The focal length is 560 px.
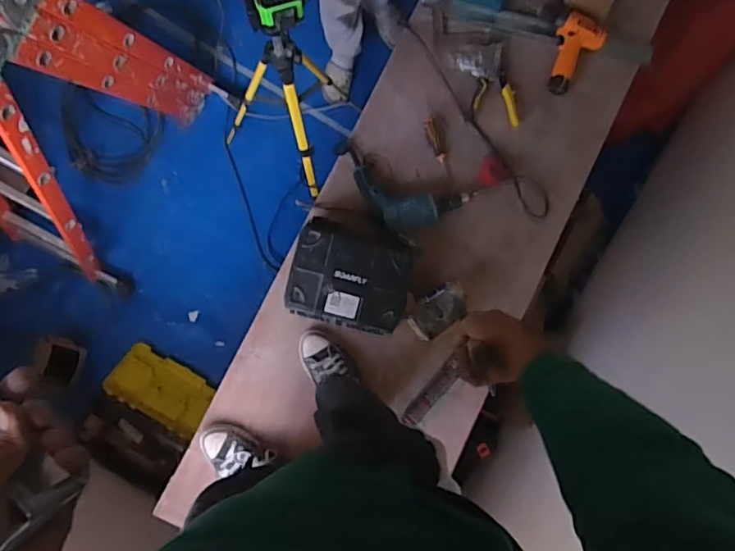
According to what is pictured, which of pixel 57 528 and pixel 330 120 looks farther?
pixel 330 120

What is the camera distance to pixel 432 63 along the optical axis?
141.6 centimetres

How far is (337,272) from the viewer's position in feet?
4.128

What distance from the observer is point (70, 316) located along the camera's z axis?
6.452 ft

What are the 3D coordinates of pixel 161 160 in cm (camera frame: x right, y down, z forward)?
(-74.2, -41.4, 201.5)

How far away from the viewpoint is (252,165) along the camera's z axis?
2048mm

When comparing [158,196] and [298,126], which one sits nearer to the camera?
[298,126]

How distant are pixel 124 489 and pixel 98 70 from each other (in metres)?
1.100

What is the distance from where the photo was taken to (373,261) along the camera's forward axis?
125.7 centimetres

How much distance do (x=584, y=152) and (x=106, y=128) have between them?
1.564m

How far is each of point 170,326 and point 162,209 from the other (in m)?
0.425

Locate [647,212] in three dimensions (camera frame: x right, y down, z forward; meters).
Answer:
(0.968, -0.217, 1.938)

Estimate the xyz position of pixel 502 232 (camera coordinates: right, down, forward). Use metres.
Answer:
(0.341, -0.109, 1.418)

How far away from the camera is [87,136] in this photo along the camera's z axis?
1.935 metres

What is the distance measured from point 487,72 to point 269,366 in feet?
3.006

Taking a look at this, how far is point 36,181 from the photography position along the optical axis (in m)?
1.303

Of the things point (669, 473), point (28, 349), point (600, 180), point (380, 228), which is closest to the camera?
point (669, 473)

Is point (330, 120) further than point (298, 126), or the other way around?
point (330, 120)

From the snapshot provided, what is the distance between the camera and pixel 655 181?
195.8 cm

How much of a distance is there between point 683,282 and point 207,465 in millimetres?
1386

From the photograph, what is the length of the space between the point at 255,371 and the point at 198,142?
3.367 feet

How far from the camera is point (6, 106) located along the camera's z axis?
1.086m

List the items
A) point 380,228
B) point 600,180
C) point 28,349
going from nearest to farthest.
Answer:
point 380,228 < point 28,349 < point 600,180
